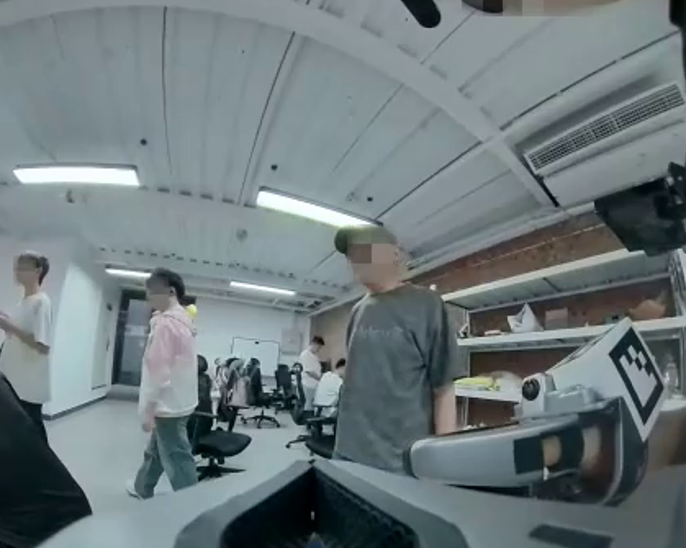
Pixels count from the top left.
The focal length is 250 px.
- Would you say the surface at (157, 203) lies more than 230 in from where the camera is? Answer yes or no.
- No
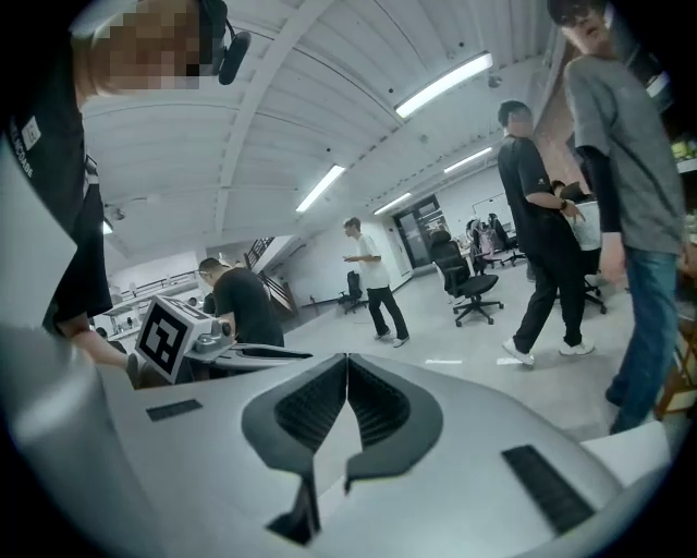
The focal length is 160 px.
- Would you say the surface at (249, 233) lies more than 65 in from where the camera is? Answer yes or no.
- Yes
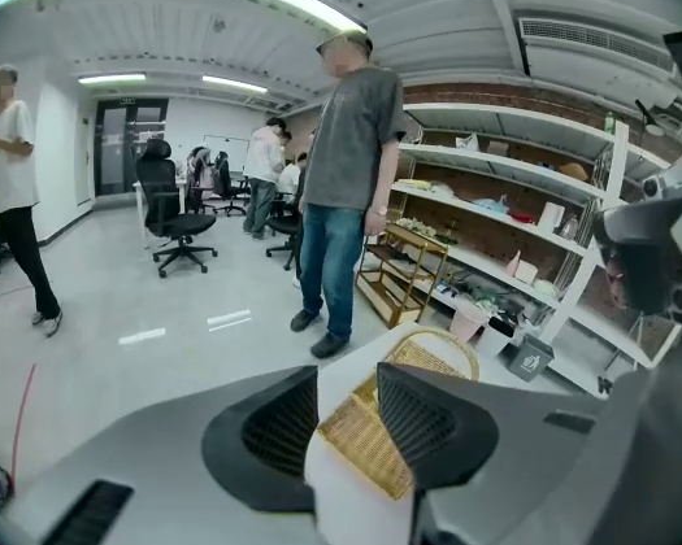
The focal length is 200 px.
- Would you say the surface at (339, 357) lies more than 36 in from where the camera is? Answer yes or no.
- Yes
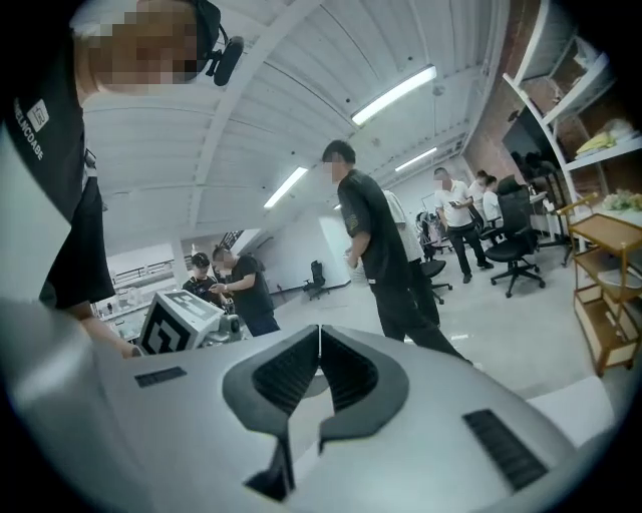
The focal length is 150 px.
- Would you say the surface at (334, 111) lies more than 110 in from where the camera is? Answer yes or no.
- No
